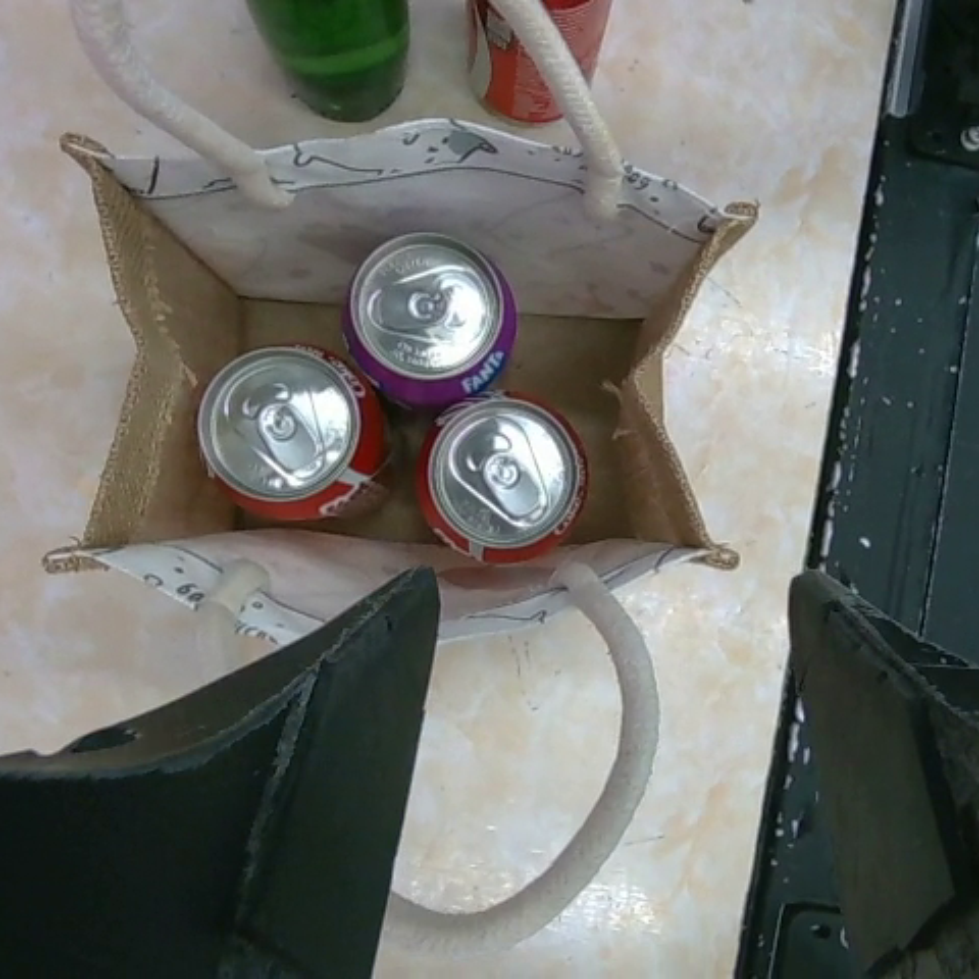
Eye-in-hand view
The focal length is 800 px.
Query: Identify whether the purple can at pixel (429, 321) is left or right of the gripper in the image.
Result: left
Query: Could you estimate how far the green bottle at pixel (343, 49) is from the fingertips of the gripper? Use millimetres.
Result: 306 millimetres
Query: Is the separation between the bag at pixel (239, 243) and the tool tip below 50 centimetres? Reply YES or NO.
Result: YES
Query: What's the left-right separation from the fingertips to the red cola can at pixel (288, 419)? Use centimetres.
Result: 11.3 centimetres left
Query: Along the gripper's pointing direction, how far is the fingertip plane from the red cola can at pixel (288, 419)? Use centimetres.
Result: 11.4 centimetres
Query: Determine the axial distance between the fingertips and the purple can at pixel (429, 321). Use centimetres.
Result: 14.9 centimetres
